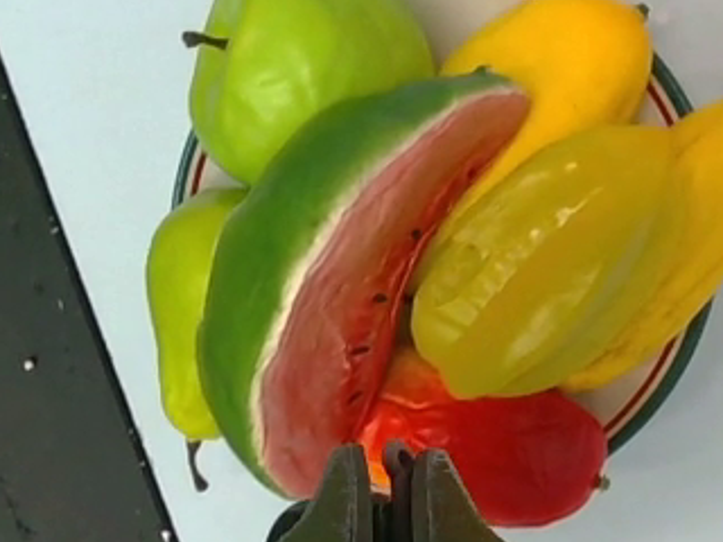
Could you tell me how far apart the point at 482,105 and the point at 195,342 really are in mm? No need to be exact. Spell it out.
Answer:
one hundred seventeen millimetres
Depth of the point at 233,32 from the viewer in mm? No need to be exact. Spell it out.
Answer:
two hundred seventy-seven millimetres
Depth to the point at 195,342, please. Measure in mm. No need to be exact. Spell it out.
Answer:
two hundred eighty-seven millimetres
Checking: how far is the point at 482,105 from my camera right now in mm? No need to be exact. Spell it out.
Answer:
two hundred fifty-five millimetres
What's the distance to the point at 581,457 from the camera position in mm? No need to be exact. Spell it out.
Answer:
two hundred eighty-six millimetres
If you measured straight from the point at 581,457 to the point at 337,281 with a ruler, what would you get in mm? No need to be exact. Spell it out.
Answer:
one hundred seven millimetres
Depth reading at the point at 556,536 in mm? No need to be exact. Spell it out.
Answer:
three hundred thirty-eight millimetres
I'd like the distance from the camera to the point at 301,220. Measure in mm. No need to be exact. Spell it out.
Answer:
two hundred thirty-six millimetres
